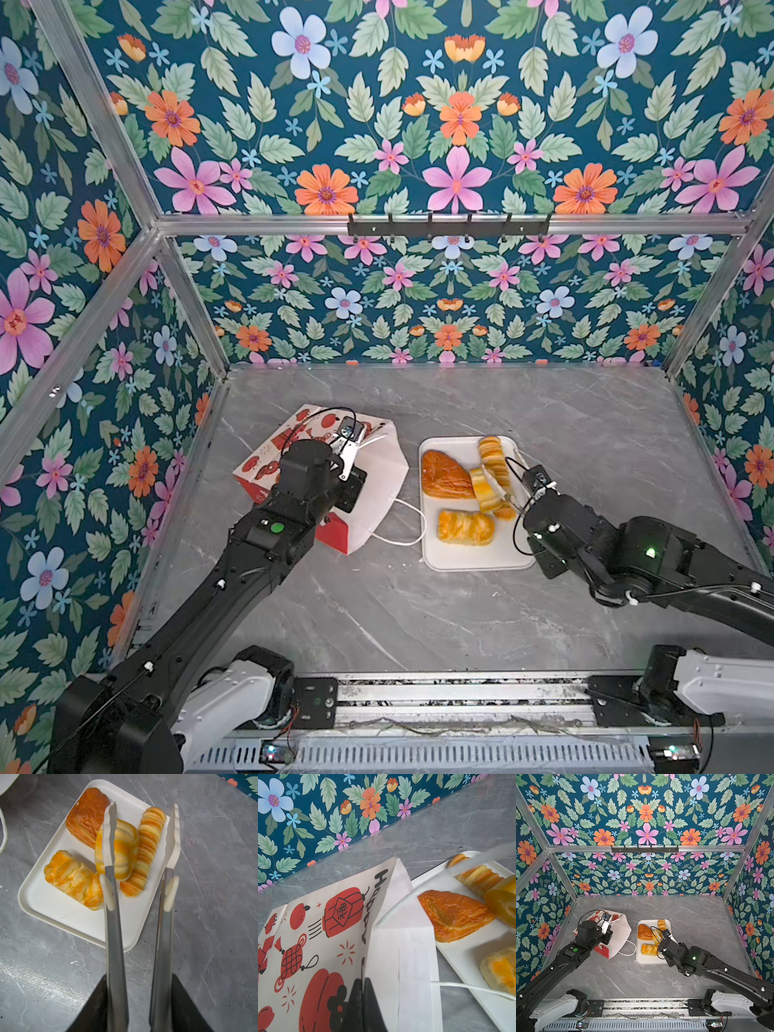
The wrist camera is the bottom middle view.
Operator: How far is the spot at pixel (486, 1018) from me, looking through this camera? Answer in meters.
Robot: I'd estimate 0.238 meters.
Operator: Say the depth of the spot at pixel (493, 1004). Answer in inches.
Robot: The spot at pixel (493, 1004) sits about 9.6 inches away.
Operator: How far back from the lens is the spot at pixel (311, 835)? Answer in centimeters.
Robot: Maybe 42.0 centimeters.
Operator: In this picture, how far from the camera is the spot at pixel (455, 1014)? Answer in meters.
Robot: Around 0.241 meters.
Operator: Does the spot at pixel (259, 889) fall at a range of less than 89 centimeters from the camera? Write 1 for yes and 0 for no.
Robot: 1
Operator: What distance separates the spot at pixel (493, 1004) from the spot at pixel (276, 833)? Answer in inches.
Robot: ~22.9 inches
